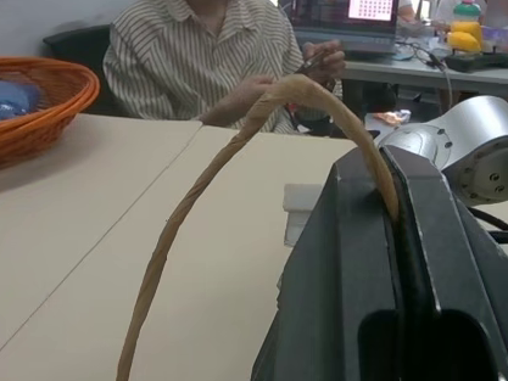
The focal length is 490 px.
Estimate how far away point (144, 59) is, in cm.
94.5
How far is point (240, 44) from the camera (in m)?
1.022
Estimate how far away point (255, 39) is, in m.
1.044
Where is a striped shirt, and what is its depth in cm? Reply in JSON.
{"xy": [169, 69], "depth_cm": 96.3}
